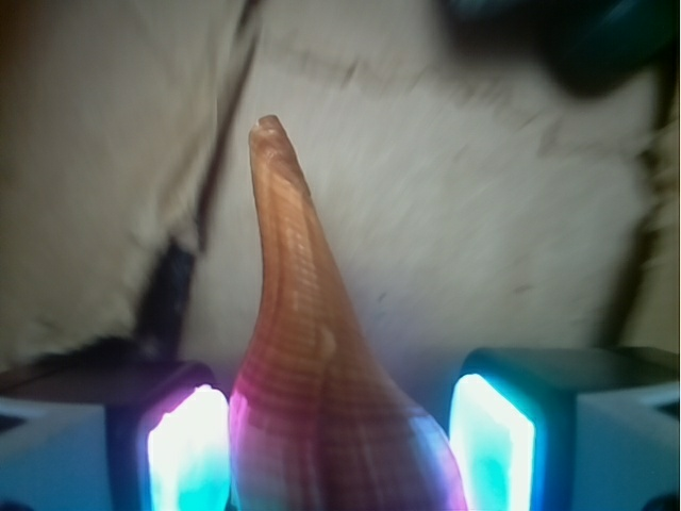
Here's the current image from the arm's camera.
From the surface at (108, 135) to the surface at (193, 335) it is 5 centimetres.
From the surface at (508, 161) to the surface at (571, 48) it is 3 centimetres.
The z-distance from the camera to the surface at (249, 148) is 8 centimetres.
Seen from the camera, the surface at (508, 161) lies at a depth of 8 centimetres.
